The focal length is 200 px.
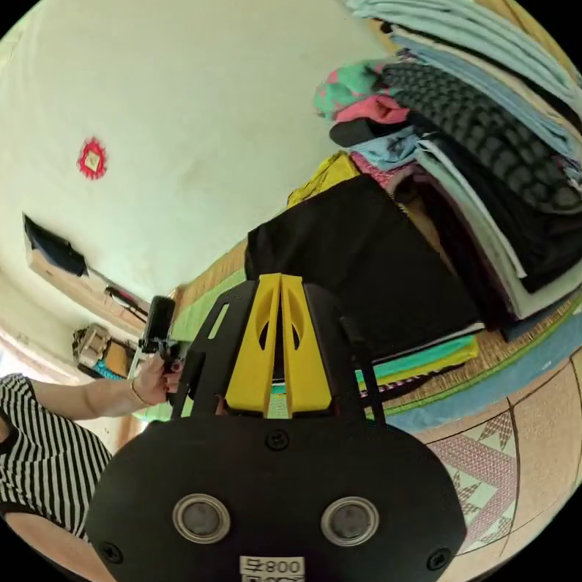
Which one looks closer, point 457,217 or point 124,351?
point 457,217

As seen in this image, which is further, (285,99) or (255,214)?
(255,214)

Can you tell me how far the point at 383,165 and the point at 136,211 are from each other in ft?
4.476

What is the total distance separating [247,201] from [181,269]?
0.772 m

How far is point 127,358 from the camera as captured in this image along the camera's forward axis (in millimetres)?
2325

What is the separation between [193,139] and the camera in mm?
769

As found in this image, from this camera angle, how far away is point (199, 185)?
966 mm

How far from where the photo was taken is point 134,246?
1.224 meters

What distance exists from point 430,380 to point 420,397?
0.036 meters

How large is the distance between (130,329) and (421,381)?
10.151 feet

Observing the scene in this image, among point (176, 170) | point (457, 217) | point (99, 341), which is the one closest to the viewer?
point (457, 217)

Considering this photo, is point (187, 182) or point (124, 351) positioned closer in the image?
point (187, 182)

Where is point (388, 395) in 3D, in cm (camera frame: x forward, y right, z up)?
(35.0, 19.2, -20.5)

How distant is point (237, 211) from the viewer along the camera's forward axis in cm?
110.9

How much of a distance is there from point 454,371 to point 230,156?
116.2cm

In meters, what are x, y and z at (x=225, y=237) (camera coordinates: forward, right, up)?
(1.248, -0.417, 0.341)

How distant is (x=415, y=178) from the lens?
1.380ft

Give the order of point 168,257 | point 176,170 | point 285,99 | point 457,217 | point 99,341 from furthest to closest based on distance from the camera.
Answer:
point 99,341
point 168,257
point 176,170
point 285,99
point 457,217

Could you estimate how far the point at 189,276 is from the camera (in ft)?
4.874

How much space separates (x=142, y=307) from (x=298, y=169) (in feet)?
6.184

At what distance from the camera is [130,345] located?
2.374 m

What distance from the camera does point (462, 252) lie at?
321mm

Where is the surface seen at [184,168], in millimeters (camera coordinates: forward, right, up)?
(875, -556, 646)
